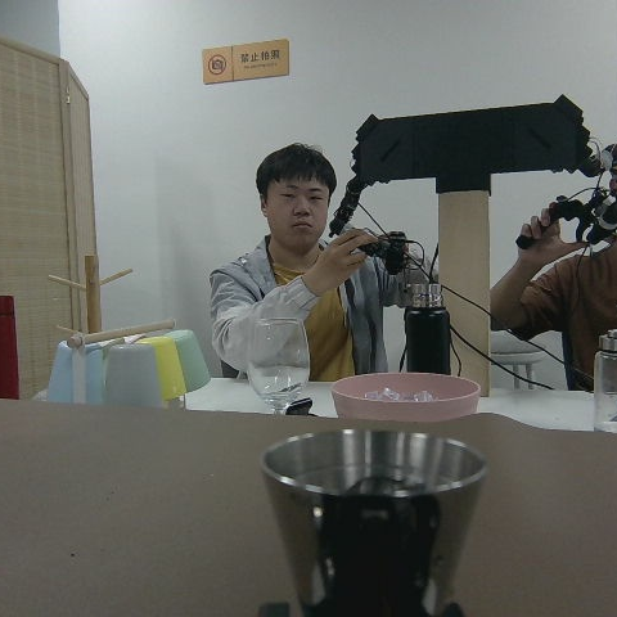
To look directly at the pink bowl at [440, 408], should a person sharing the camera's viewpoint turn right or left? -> right
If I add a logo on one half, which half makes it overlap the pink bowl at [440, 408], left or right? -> right
